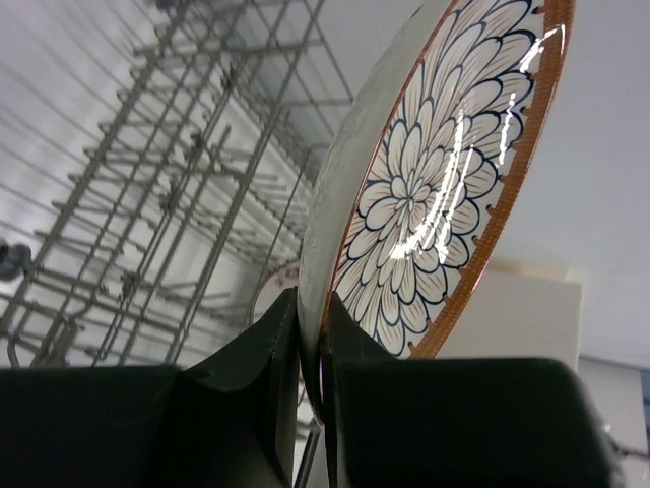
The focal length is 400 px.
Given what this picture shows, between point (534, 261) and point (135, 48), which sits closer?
point (135, 48)

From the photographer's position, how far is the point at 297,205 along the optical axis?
0.733 m

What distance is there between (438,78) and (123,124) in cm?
37.5

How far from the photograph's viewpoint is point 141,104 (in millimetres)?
439

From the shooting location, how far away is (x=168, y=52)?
464 mm

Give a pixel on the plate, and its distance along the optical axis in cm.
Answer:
(427,193), 21.1 cm

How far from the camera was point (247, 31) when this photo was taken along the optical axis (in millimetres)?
528

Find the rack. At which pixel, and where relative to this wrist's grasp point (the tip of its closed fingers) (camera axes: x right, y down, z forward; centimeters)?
(182, 173), offset (-17.7, -10.7, 34.8)

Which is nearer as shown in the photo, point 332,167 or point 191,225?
point 332,167

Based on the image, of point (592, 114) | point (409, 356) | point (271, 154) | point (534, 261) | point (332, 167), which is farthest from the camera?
point (534, 261)

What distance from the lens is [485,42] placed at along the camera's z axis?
6.86 inches

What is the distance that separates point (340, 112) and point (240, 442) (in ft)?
2.055

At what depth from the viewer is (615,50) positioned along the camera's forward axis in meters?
0.426

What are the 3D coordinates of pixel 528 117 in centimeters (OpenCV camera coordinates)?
(11.3, -7.2, 22.4)

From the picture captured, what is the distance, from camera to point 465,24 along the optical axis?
6.20 inches

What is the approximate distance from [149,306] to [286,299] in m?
0.420

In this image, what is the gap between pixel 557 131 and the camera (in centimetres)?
57.8

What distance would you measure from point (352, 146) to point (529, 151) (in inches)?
7.14

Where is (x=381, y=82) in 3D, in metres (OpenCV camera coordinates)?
(0.014, -0.042, 0.102)
